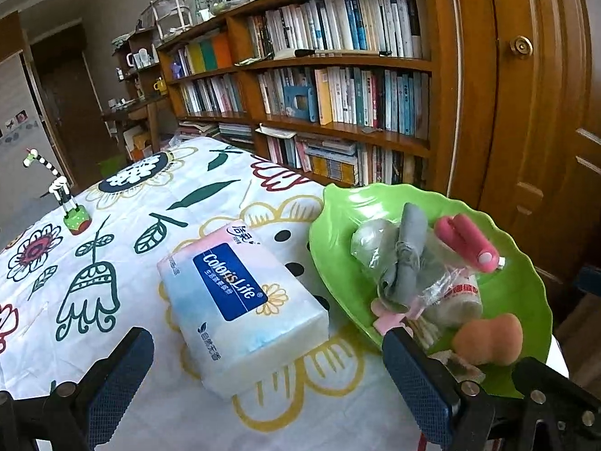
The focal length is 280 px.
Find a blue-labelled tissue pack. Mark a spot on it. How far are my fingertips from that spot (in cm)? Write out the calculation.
Where the fingertips would meet: pixel (269, 321), depth ≈ 13.1 cm
Blue-labelled tissue pack: pixel (241, 305), depth ≈ 17.9 cm
Ahead = object depth − fingertip depth = 17.9 − 13.1 = 4.8 cm
Right of the fingertips ≈ -1.8 cm
Down from the fingertips ≈ 0.2 cm
Straight-line distance = √(ahead² + right² + down²) = √(4.8² + (-1.8)² + 0.2²) = 5.1 cm
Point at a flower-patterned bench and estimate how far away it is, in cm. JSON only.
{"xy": [41, 292], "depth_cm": 29.1}
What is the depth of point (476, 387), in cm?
6.3
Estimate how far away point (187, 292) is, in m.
0.195
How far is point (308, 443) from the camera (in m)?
0.150
